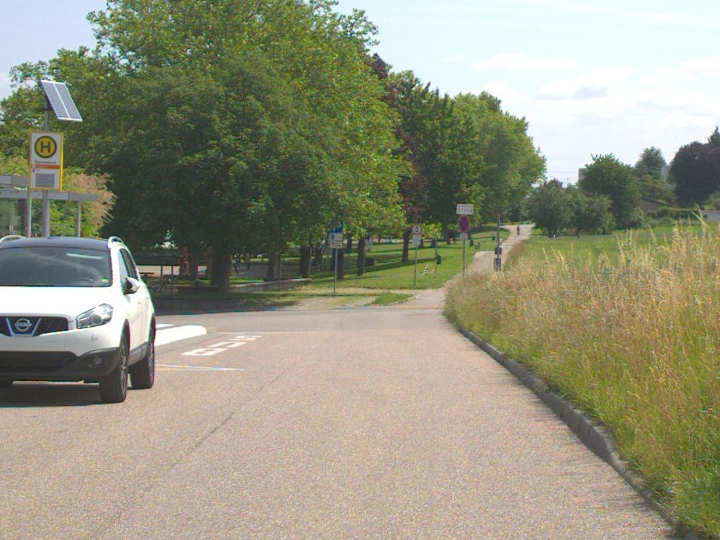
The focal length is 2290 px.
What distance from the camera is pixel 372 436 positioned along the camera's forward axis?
18.2 metres

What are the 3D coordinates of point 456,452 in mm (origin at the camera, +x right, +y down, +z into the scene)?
(712, 1335, 16903)

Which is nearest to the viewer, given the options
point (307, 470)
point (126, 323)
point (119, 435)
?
point (307, 470)

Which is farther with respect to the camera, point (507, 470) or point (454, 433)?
point (454, 433)

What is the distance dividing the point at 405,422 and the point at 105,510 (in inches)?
277

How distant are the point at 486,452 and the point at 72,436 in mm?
3368

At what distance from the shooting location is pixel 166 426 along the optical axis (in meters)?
18.9

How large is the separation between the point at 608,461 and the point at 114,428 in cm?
465

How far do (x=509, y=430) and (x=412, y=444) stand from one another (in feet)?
5.16

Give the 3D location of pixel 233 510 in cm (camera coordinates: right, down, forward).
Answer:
(-71, 135, 1300)

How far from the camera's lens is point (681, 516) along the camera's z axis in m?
12.0

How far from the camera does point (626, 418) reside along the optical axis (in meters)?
16.9

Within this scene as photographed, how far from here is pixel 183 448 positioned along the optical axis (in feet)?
55.1

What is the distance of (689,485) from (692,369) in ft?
7.80

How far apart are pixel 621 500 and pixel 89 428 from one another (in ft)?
20.8

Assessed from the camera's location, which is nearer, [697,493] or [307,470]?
[697,493]

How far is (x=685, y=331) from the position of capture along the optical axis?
16196mm

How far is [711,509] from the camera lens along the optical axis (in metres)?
11.4

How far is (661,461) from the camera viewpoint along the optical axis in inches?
546

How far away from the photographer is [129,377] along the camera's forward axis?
73.2ft

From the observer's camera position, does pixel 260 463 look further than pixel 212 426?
No

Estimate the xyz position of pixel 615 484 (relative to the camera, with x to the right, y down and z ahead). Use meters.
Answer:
(1.63, 1.36, 14.54)

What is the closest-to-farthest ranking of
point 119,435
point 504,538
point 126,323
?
point 504,538
point 119,435
point 126,323
